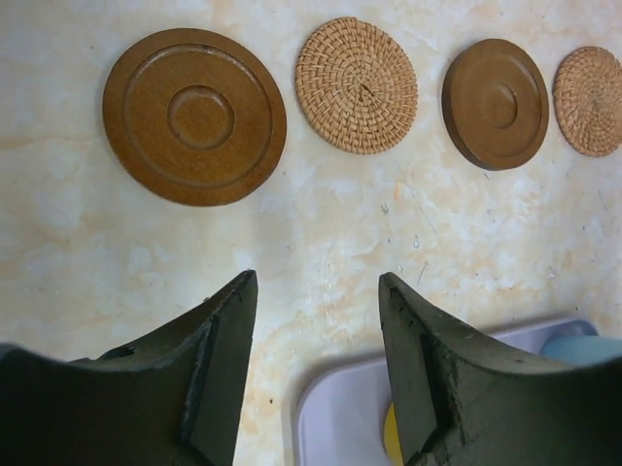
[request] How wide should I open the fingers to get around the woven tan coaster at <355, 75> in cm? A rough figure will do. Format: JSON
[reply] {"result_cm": 10}
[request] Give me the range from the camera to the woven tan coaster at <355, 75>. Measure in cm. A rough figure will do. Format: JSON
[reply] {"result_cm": 27}
